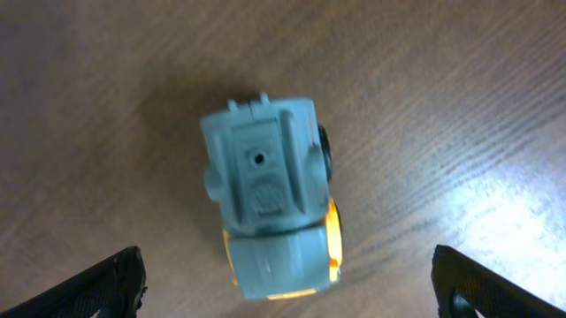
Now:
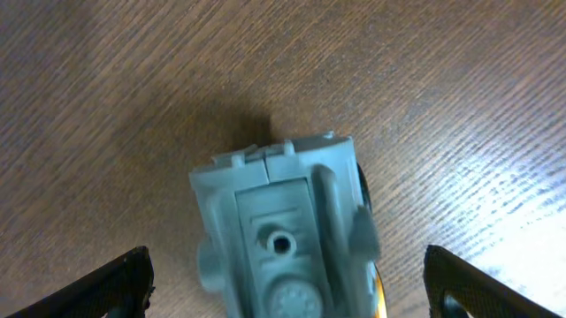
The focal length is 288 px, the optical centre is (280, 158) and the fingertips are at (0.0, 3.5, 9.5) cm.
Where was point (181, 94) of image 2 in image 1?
[192, 77]
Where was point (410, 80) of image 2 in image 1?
[368, 69]
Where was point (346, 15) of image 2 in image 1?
[319, 18]
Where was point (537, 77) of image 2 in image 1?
[464, 68]
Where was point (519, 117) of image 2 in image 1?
[452, 98]
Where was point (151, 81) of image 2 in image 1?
[169, 66]
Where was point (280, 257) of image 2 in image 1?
[258, 167]
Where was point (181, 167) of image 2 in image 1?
[191, 133]
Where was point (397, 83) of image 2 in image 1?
[358, 71]
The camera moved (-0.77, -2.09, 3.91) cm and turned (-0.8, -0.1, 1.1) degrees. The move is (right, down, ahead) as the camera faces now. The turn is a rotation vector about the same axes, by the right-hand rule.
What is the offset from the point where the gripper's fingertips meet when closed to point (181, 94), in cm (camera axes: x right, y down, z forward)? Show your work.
In image 1: (192, 77)
Lens distortion: small
With the camera's turn undone = (192, 77) rotated by (0.8, 0.1, -1.1) degrees = (191, 74)
Disparity in y = 74 - 94 = -20 px
Pixels from centre = 74 - 158 = -84 px
Depth = (focal length · move down - pixels from centre · move ahead) / disparity = (288 · (-2.09) - (-84) · 3.91) / (-20) = (-601.92 - (-328.44)) / (-20) = -273.48 / (-20) = 13.7 cm
Right of the camera = (x - centre x) · depth / focal length = (181 - 280) · 13.7 / 288 = -4.7 cm
Down from the camera = (y - centre y) · depth / focal length = (94 - 158) · 13.7 / 288 = -3.0 cm
From the fingertips = (right, down, depth) - fingertips = (-4.7, -3.0, 13.7) - (0.0, 3.5, 9.5) = (-4.7, -6.5, 4.2) cm
Between the fingers? no
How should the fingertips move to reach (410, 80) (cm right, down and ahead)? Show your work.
In image 1: (368, 69)
Lens distortion: small
With the camera's turn undone = (368, 69) rotated by (0.8, 0.1, -1.1) degrees = (367, 63)
Disparity in x = 367 - 410 = -43 px
Pixels from centre = 367 - 280 = 87 px
Depth = (focal length · move right - pixels from centre · move ahead) / disparity = (288 · (-0.77) - 87 · 3.91) / (-43) = (-221.76 - 340.17) / (-43) = -561.93 / (-43) = 13.1 cm
Right of the camera = (x - centre x) · depth / focal length = (410 - 280) · 13.1 / 288 = 5.9 cm
Down from the camera = (y - centre y) · depth / focal length = (80 - 158) · 13.1 / 288 = -3.5 cm
From the fingertips = (right, down, depth) - fingertips = (5.9, -3.5, 13.1) - (0.0, 3.5, 9.5) = (5.9, -7.0, 3.6) cm
Between the fingers? no
